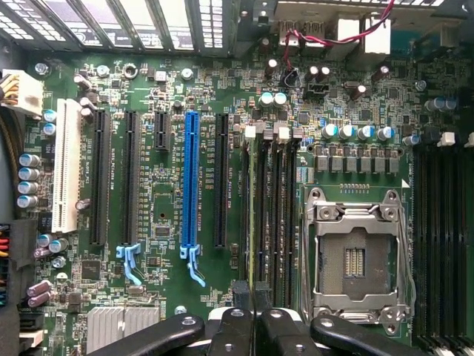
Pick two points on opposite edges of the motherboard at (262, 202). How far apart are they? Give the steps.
True size ≈ 30.5 cm
Endpoints: (21, 204), (457, 201)
Apparent size = sqrt((457 - 21)^2 + (204 - 201)^2) = 436 px
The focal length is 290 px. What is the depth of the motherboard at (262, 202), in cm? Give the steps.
Depth = focal length * true size / apparent size = 290 * 30.5 / 436 = 20.3 cm
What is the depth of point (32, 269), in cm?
19.3
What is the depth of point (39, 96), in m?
0.196
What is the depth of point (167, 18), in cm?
16.6
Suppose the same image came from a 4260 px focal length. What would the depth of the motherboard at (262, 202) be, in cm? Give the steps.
Depth = focal length * true size / apparent size = 4260 * 30.5 / 436 = 298.0 cm
